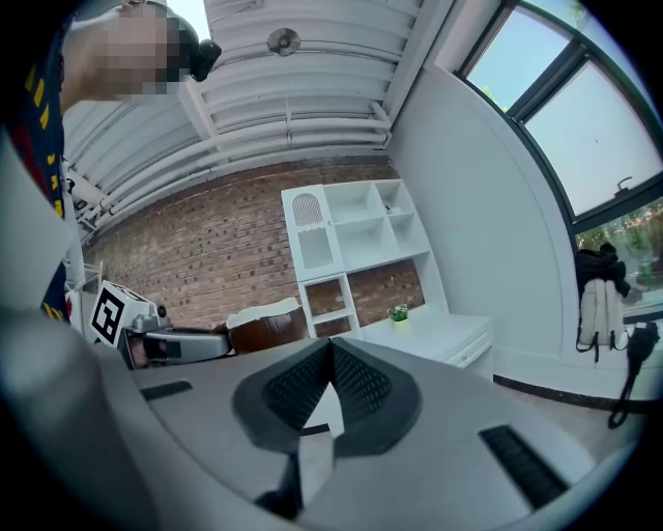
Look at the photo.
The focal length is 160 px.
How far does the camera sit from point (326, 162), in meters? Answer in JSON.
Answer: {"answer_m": 1.562}
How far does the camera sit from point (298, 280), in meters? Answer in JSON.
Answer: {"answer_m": 0.925}
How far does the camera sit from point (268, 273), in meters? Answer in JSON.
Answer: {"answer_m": 1.226}
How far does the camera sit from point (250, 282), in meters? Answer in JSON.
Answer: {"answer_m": 1.189}
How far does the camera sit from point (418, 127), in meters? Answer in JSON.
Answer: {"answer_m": 1.122}
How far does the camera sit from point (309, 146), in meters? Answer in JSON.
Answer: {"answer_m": 1.398}
